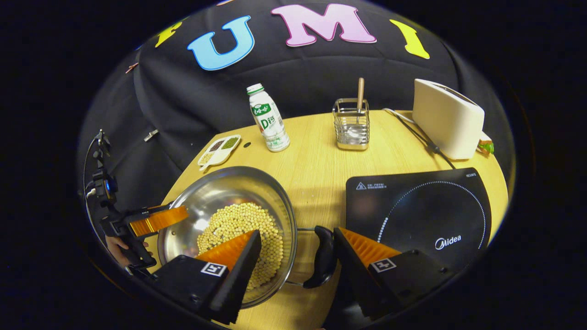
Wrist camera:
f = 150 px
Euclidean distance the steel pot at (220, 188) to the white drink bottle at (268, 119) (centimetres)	21.0
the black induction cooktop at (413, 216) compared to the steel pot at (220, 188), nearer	black induction cooktop
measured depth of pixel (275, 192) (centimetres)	21.4
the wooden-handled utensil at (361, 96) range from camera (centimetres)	29.6
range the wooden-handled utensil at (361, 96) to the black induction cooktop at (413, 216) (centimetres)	31.6
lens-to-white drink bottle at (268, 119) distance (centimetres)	33.3
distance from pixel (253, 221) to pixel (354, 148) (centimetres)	26.5
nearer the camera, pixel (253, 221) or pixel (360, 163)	pixel (253, 221)
